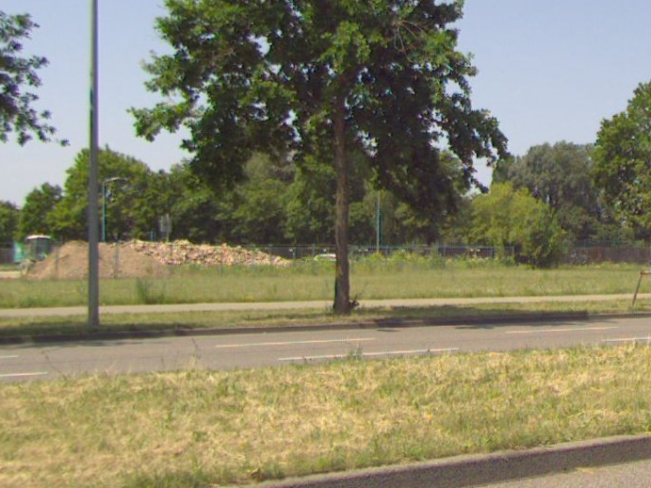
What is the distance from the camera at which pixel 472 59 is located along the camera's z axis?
2044cm

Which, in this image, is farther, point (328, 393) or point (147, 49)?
point (147, 49)

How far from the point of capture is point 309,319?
20.4m

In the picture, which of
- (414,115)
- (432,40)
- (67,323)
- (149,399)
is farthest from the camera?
(414,115)

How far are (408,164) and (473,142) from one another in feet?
6.25

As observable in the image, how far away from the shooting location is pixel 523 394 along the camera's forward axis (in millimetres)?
7322

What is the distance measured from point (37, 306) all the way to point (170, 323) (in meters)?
5.16

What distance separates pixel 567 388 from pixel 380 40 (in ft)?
48.8

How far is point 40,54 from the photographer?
19.0 metres

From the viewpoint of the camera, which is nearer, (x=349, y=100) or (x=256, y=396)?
(x=256, y=396)

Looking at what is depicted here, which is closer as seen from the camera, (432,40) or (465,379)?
(465,379)

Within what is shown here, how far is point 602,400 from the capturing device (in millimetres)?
6871

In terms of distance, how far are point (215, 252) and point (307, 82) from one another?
158 ft

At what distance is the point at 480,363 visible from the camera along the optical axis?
8.82 m

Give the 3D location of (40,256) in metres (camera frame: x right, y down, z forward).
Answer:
(-15.12, 0.66, 54.61)

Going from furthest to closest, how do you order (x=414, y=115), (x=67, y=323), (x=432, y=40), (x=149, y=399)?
(x=414, y=115) → (x=432, y=40) → (x=67, y=323) → (x=149, y=399)

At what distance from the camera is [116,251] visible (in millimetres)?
56326

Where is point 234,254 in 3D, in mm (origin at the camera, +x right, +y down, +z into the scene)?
(-5831, 715, 64655)

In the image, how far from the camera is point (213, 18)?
2167 centimetres

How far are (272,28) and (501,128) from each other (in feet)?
20.5

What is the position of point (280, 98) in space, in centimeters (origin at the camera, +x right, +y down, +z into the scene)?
(-93, -315, 2148)

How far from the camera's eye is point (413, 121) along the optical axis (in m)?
22.0

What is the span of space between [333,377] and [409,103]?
1443 centimetres
